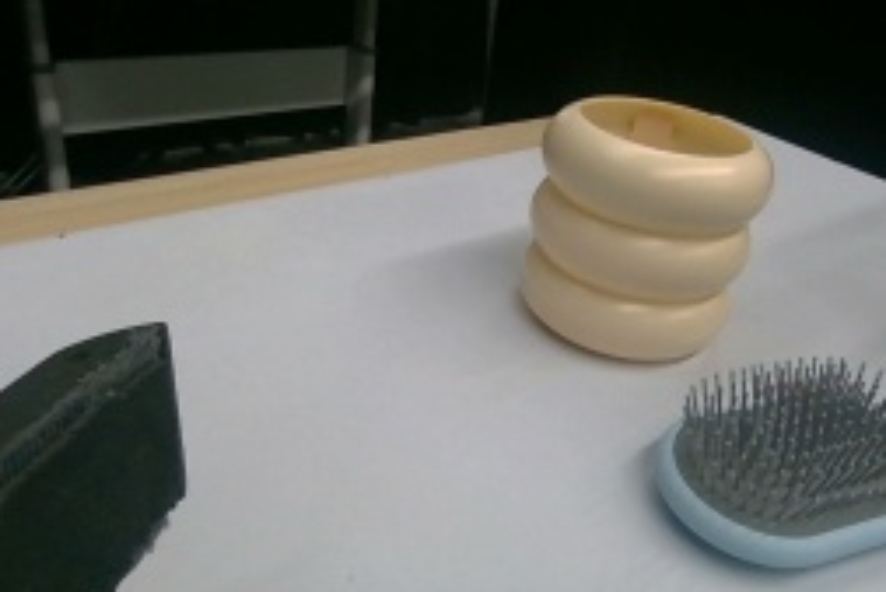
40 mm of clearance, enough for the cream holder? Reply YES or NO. NO
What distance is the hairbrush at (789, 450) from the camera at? Around 271 mm.
